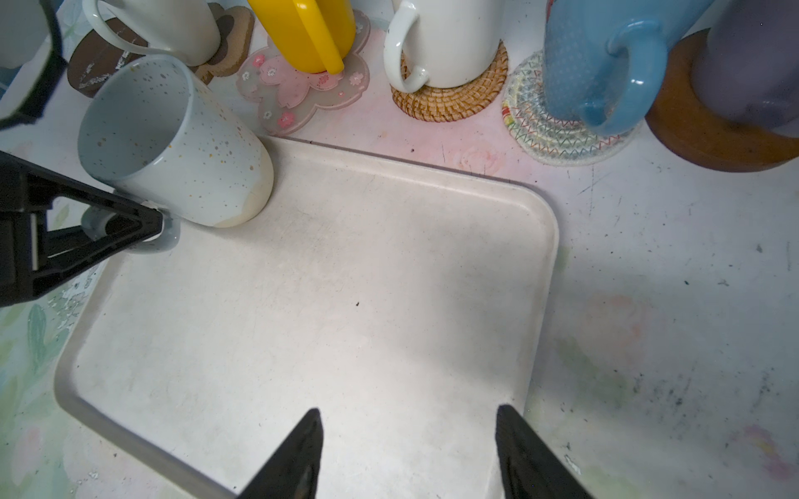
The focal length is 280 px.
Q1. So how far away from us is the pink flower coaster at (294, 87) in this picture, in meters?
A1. approx. 0.297 meters

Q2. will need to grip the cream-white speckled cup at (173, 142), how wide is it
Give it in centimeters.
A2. approx. 8.4 centimeters

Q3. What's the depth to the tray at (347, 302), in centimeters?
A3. approx. 22.5 centimeters

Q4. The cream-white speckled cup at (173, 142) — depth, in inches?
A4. approx. 7.0 inches

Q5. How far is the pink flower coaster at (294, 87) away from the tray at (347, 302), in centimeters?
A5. approx. 22.6 centimeters

